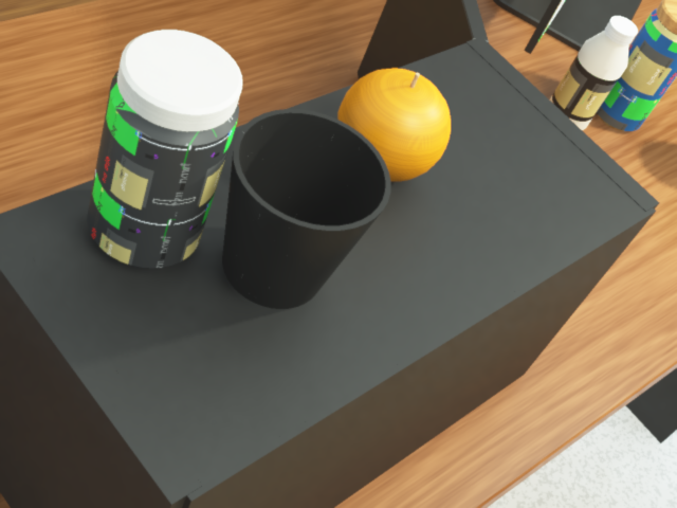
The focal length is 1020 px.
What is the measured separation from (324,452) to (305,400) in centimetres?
6.8

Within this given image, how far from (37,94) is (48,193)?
0.385 feet

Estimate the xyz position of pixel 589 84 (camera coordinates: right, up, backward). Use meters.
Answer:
(0.265, 0.179, -1.073)

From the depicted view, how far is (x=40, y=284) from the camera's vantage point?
0.528 metres

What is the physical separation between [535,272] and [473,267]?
0.044 metres

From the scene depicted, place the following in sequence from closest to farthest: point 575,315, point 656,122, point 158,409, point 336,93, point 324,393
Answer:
point 158,409
point 324,393
point 336,93
point 575,315
point 656,122

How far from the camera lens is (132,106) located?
473 mm

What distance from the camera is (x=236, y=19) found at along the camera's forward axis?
1.067m

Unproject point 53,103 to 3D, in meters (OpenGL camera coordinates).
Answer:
(-0.256, 0.135, -0.914)

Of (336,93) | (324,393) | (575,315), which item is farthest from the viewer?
(575,315)

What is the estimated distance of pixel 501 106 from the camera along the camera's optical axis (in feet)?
2.437

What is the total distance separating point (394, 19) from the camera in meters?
0.972

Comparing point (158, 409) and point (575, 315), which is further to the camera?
point (575, 315)

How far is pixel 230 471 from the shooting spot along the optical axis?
0.494 m

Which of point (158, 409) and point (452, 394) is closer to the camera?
point (158, 409)

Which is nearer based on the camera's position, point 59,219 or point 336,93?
point 59,219

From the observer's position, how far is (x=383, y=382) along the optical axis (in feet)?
1.829

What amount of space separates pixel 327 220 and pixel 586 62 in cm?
58.1

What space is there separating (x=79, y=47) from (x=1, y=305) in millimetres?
486

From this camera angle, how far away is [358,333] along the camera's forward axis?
1.872 feet

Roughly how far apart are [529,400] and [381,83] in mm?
363

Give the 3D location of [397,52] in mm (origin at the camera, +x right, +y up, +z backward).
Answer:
(55, 189, -953)

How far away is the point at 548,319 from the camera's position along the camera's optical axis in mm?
755
